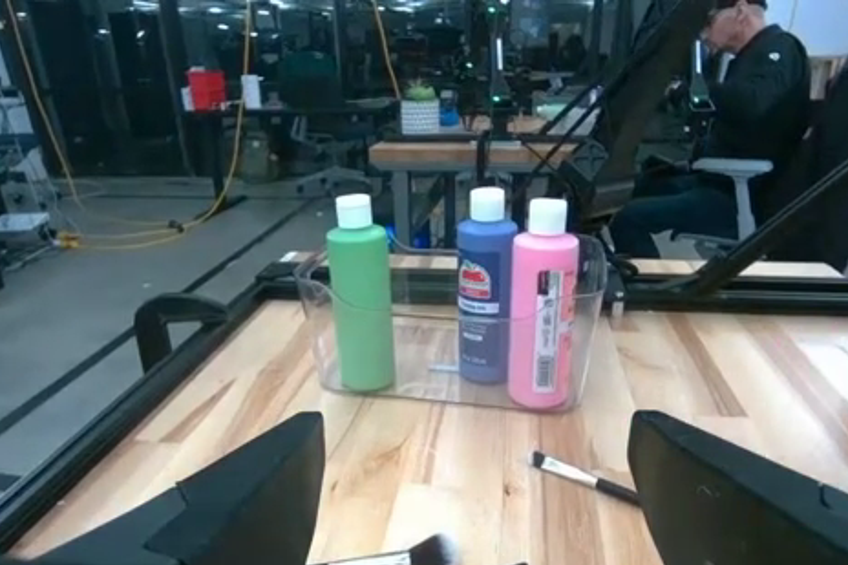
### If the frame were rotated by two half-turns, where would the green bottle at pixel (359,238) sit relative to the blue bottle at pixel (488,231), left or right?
Left

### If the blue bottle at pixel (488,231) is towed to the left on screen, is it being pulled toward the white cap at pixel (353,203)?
Yes

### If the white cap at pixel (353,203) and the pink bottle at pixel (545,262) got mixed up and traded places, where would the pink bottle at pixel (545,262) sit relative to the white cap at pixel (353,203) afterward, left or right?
Left

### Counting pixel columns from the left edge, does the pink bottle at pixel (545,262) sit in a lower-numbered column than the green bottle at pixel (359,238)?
No

